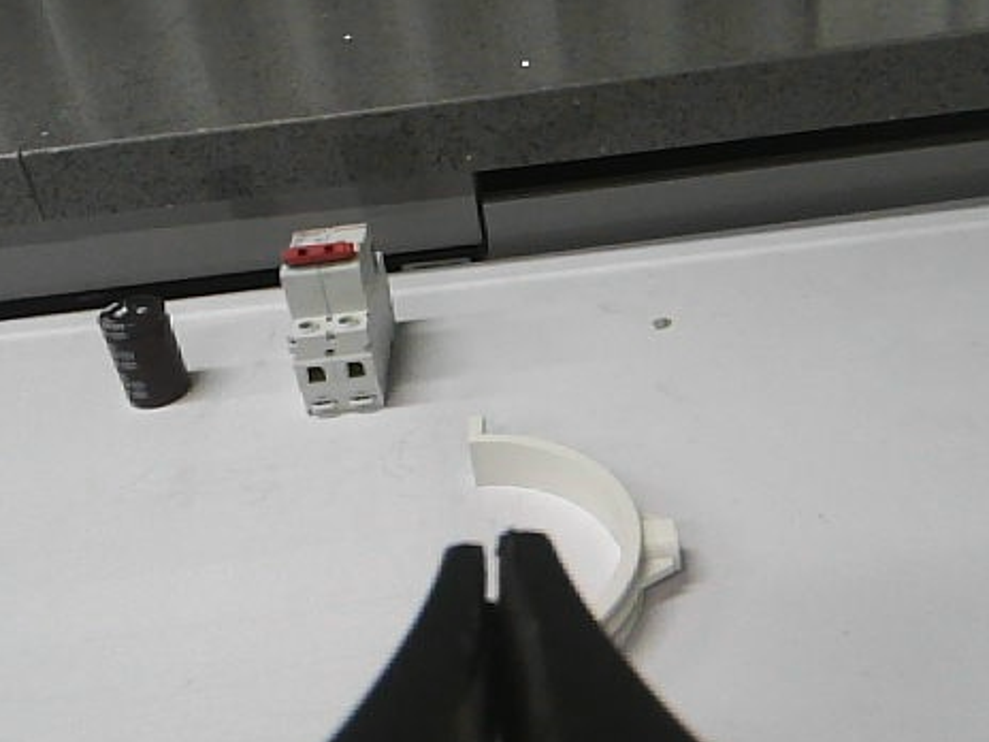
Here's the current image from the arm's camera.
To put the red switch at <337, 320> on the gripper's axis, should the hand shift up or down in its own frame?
Down

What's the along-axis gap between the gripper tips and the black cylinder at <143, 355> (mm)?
351 mm

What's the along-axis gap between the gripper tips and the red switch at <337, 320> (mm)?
332 mm

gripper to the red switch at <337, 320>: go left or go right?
Left

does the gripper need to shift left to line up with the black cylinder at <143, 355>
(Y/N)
Y

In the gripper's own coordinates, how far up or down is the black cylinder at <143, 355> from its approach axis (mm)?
Down: 108 mm

